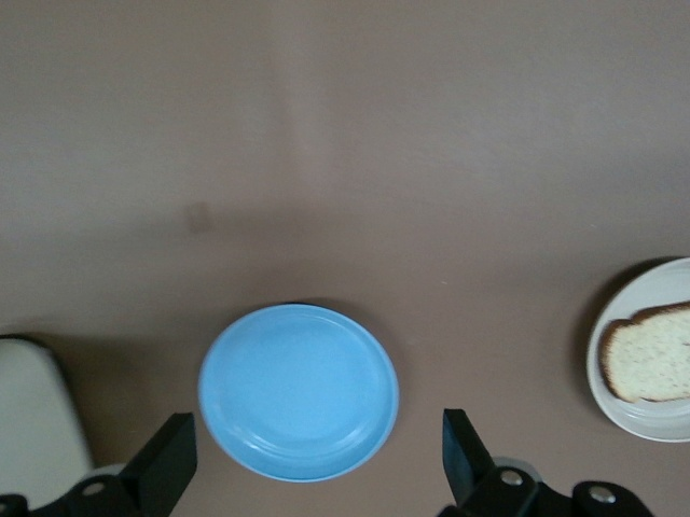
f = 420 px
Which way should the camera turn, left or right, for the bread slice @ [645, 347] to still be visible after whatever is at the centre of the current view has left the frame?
right
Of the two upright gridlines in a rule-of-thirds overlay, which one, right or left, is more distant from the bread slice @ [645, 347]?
left
